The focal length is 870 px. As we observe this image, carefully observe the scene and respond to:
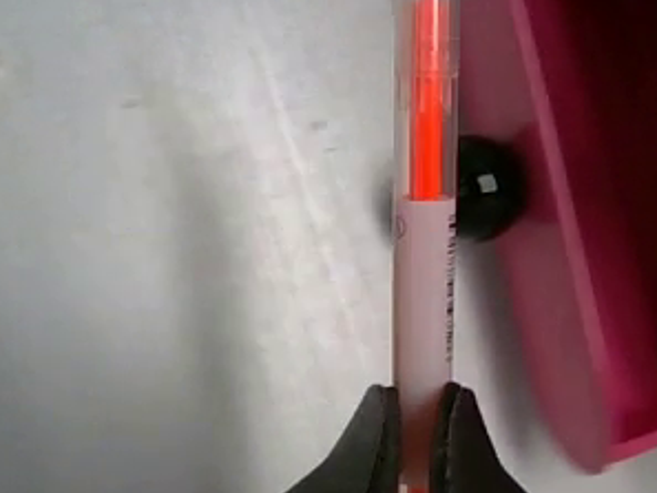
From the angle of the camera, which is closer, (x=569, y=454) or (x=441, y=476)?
(x=441, y=476)

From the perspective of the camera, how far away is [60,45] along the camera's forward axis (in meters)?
0.257

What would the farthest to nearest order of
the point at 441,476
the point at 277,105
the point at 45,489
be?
the point at 277,105, the point at 45,489, the point at 441,476

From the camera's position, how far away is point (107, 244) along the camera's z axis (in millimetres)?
255

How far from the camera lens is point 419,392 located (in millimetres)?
134

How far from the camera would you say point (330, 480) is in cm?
10.0

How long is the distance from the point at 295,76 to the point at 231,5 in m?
0.027

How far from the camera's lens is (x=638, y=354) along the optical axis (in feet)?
0.902

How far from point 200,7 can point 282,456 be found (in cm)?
13.4

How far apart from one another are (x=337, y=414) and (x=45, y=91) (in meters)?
0.123

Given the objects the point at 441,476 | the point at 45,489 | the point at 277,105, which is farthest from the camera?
the point at 277,105

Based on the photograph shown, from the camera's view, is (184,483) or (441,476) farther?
(184,483)

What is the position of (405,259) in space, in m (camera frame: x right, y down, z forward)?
(0.012, 0.002, 0.135)

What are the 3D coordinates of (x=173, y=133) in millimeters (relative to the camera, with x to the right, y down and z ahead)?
(-43, -32, 261)

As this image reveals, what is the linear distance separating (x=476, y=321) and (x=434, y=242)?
149mm

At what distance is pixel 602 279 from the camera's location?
0.275 metres

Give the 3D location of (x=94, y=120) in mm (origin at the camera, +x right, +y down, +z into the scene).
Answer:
(-64, -35, 257)

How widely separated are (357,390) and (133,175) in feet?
0.296

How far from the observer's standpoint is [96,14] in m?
0.259

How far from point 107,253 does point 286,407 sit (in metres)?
0.068

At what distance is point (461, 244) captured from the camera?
277 millimetres

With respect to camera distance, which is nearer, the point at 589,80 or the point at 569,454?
the point at 569,454

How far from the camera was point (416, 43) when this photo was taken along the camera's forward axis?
135 mm
